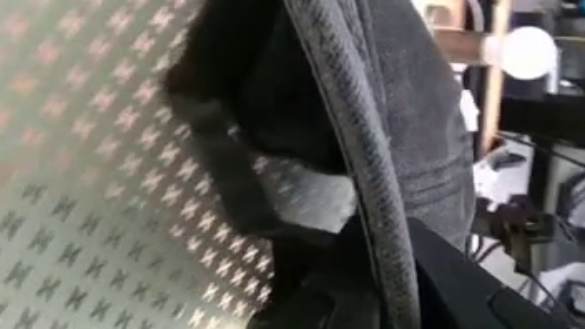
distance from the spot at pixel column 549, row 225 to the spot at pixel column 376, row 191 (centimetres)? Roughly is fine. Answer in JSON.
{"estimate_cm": 74}
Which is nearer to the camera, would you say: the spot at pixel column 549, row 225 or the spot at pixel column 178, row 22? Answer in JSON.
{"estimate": "spot at pixel column 178, row 22"}
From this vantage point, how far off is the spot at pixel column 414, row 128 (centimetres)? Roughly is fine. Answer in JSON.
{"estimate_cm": 13}
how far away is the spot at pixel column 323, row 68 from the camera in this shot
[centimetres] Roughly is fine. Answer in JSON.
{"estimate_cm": 8}
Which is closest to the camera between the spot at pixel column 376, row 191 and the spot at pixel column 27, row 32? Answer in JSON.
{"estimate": "spot at pixel column 376, row 191"}
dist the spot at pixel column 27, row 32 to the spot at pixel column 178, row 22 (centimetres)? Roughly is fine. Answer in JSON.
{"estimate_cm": 5}
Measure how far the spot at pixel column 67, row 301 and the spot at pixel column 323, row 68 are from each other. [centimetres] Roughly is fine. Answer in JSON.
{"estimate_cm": 13}
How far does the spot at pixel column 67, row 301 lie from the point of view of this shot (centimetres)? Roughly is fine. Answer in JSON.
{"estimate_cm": 18}
